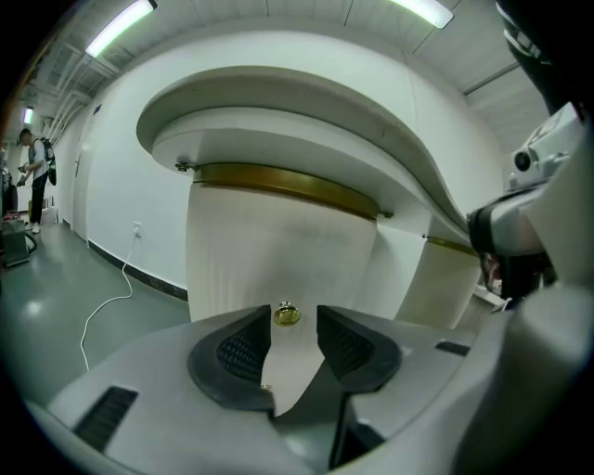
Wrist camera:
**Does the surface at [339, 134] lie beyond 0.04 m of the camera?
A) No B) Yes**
B) Yes

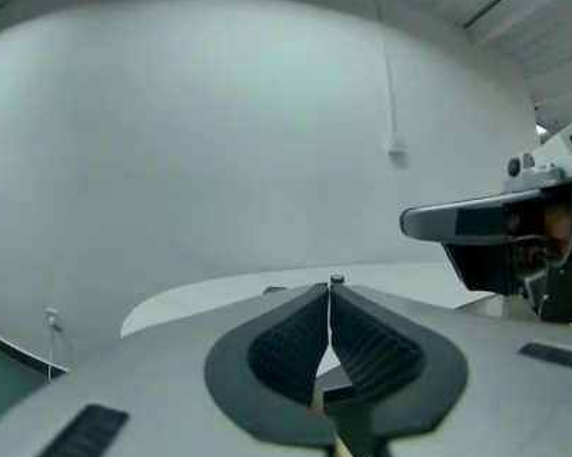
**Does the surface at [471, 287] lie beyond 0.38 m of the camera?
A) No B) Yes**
A) No

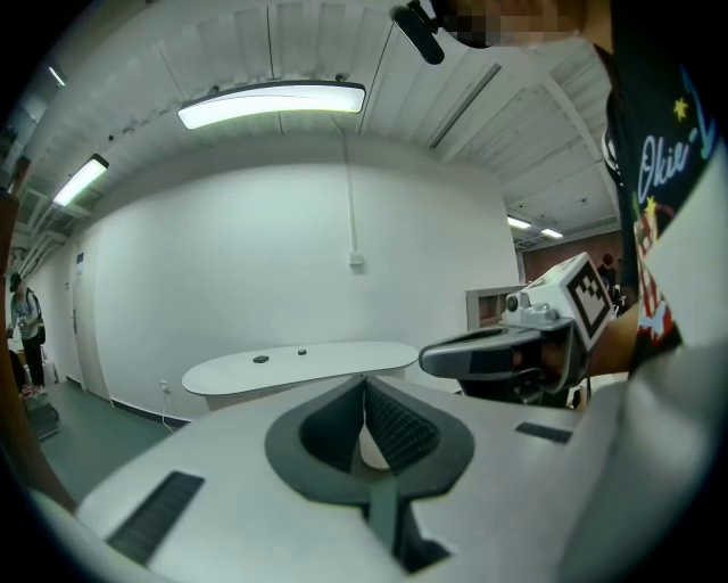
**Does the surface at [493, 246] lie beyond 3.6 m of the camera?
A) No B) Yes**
A) No

